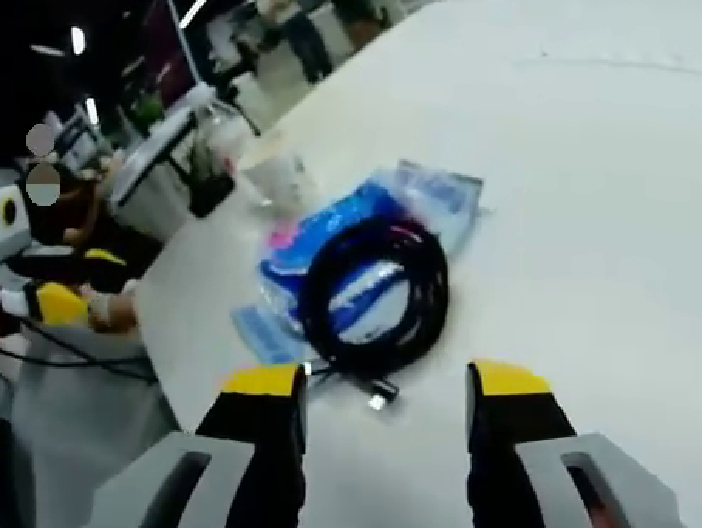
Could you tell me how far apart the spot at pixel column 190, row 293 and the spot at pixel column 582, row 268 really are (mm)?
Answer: 407 millimetres
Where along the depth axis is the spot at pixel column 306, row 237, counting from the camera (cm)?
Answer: 28.3 centimetres
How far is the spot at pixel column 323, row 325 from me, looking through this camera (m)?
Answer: 0.214 metres
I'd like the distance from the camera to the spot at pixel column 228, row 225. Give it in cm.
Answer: 44.0 centimetres
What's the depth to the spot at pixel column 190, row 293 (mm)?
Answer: 382 millimetres
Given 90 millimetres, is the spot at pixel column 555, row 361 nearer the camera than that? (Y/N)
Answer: N
